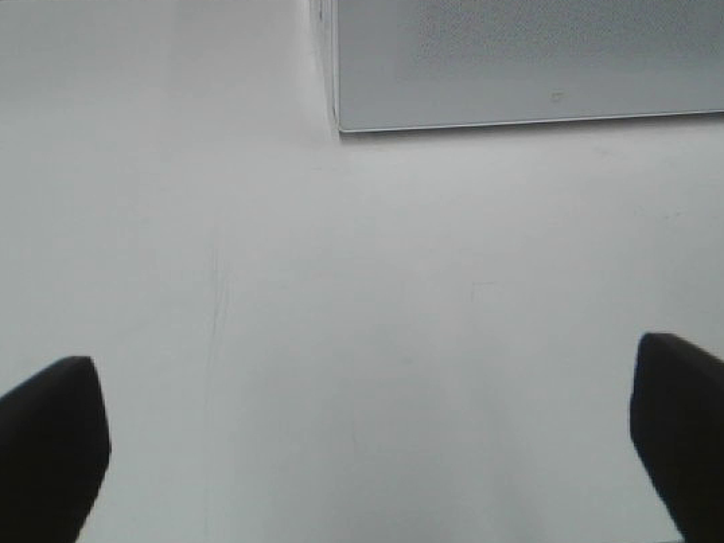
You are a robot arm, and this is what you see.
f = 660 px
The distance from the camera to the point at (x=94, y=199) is 502 millimeters.
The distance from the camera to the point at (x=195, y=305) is 445 millimeters.
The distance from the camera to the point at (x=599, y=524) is 363 millimeters.
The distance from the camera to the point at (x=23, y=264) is 465 millimeters.
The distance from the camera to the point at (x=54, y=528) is 106 millimeters.
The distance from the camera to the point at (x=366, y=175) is 520 millimeters.
